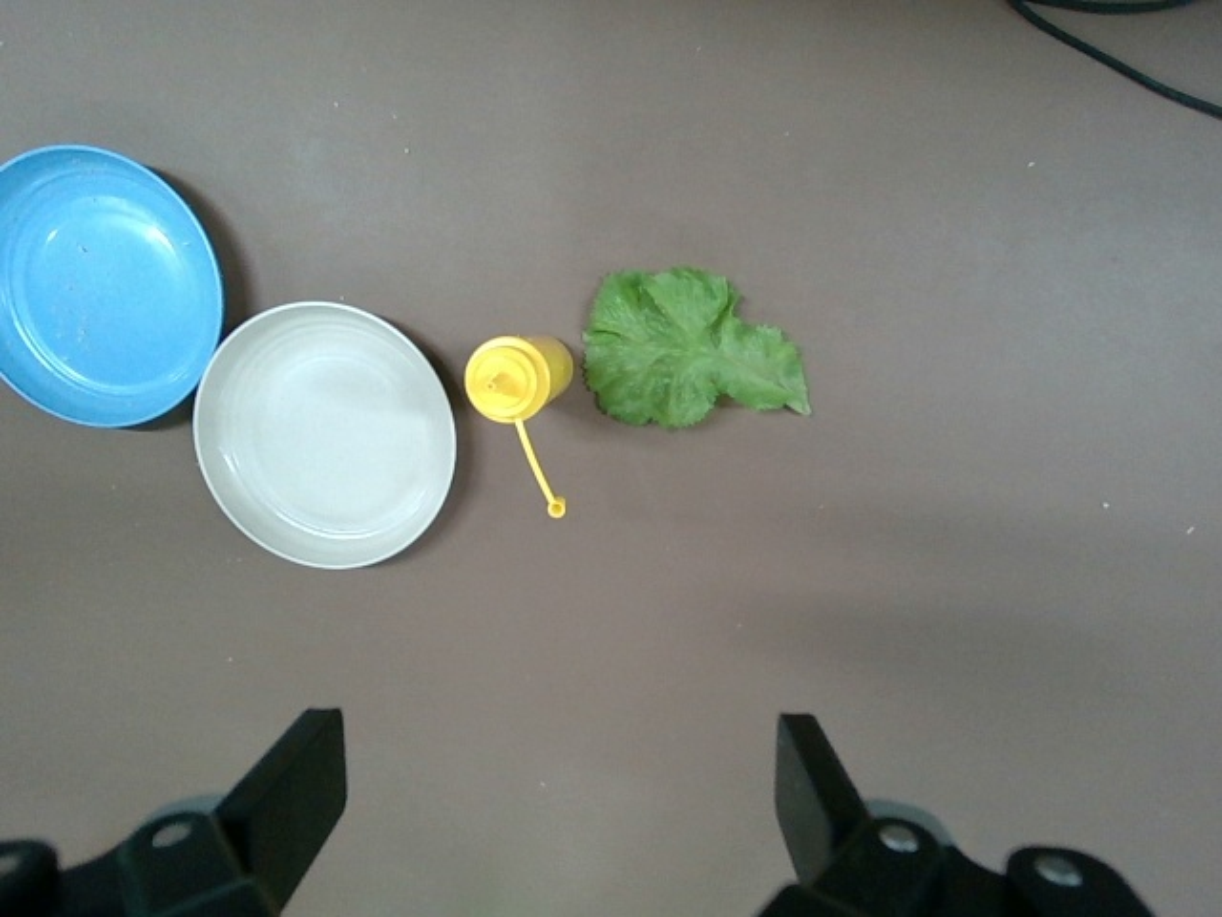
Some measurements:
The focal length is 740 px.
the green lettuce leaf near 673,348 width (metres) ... 0.142
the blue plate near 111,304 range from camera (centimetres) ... 55.1
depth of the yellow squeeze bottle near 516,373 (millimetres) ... 390
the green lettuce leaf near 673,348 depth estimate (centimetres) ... 52.0
